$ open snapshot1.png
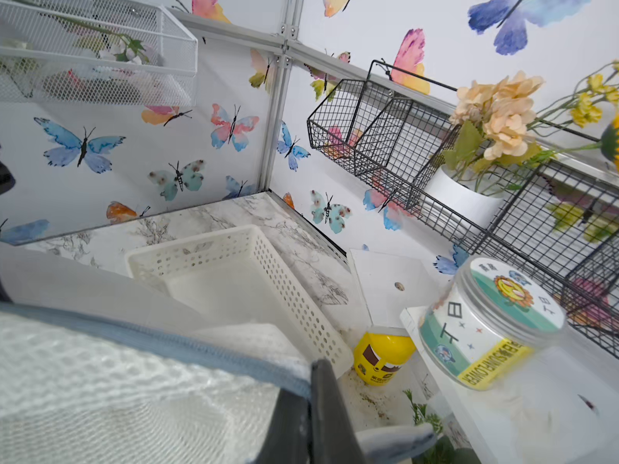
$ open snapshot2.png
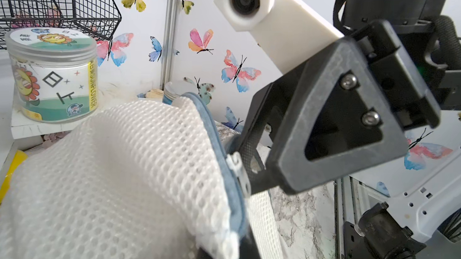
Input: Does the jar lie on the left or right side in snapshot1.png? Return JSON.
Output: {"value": "right"}
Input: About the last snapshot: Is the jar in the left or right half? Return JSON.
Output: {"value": "left"}
